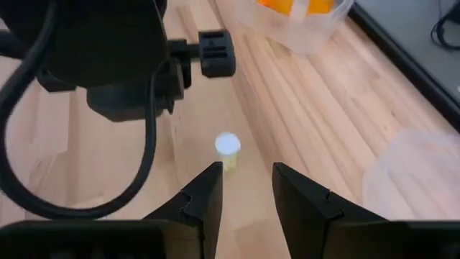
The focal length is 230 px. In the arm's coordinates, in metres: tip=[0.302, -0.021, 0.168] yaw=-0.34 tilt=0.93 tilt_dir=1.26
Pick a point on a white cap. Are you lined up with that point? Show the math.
White cap: pixel (227, 141)
Spot straight below the gripper: (243, 233)
Error right in the image ≈ -0.017 m
Error up in the image ≈ 0.083 m
Image right, in the arm's axes = (cos(yaw), sin(yaw)) = (cos(-0.34), sin(-0.34)) = (0.943, -0.333)
Image up, in the arm's axes = (-sin(yaw), cos(yaw)) = (0.333, 0.943)
Move = error right × image right + error up × image up = -0.017 × (0.943, -0.333) + 0.083 × (0.333, 0.943) = (0.012, 0.084) m
Target = tip + move = (0.302, -0.021) + (0.012, 0.084) = (0.314, 0.063) m
Distance to move = √(0.012² + 0.084²) = 0.085 m
Lined up (within 0.02 m)? 0.085 ≥ 0.02, so no
